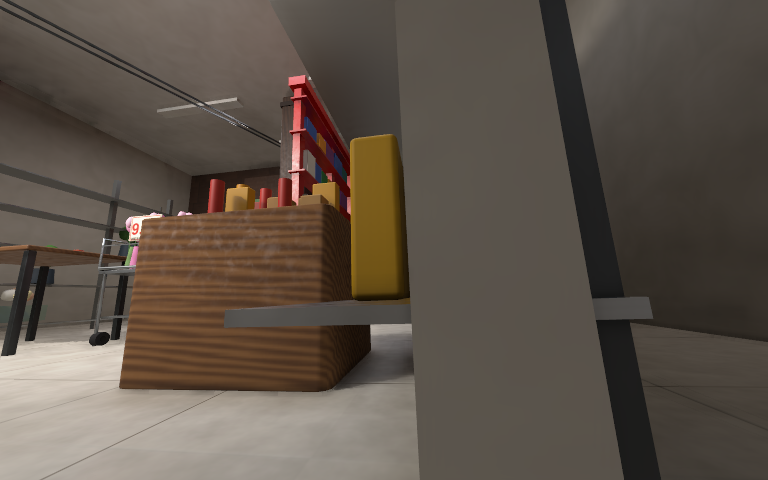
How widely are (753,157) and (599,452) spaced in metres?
2.426

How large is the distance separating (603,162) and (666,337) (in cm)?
179.2

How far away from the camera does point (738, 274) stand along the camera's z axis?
5.441 feet

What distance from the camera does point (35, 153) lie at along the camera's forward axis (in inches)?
183.88

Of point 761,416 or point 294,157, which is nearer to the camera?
point 761,416

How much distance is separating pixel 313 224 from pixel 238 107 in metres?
5.114

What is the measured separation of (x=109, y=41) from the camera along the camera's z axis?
375.4 cm

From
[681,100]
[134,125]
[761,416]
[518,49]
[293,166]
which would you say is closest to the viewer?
[518,49]

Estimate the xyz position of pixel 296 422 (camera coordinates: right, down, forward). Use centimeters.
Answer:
(-23.6, 49.2, 74.9)

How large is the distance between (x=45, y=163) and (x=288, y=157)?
4.304m

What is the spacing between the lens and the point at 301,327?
1.031 metres

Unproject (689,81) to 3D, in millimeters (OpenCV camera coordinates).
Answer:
(2064, -1071, 1878)

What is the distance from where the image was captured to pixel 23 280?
81.76 inches

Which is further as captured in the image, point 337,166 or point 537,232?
point 337,166

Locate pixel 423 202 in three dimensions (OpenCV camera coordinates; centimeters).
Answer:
(3.3, -3.1, 23.2)

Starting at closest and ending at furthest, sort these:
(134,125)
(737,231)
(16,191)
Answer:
(737,231) < (16,191) < (134,125)

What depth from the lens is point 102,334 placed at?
2.327 metres

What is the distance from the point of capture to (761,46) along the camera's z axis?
1.479 meters

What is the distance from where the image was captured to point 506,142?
23.1 centimetres

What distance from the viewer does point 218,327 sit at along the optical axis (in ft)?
3.550

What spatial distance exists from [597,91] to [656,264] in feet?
5.934

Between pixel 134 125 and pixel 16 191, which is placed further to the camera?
pixel 134 125

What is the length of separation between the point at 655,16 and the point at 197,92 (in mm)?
5902
